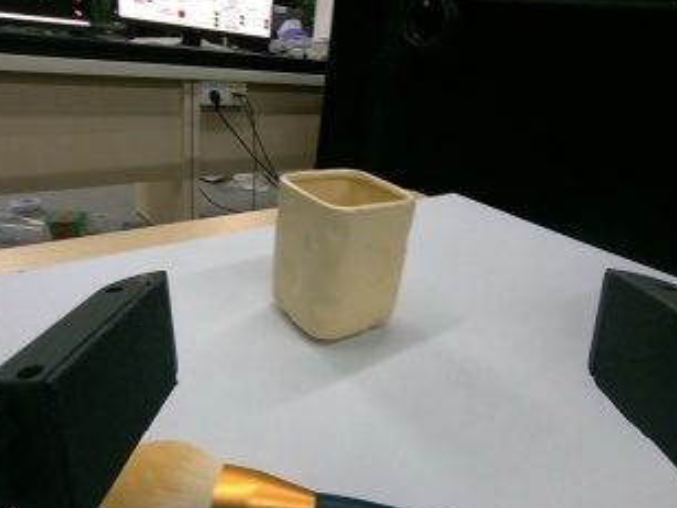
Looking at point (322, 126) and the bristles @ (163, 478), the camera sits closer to the bristles @ (163, 478).
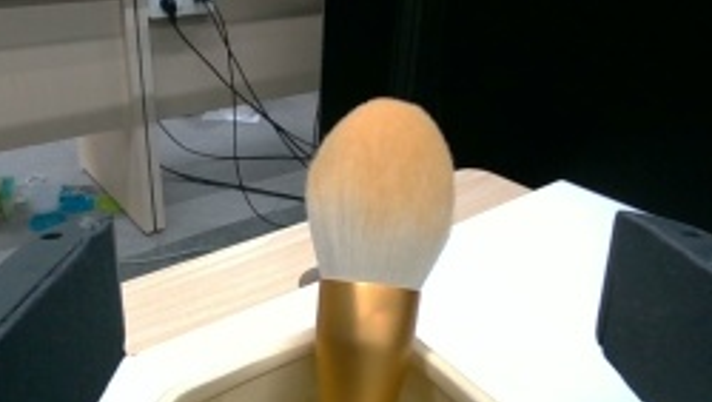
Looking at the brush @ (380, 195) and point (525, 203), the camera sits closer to the brush @ (380, 195).
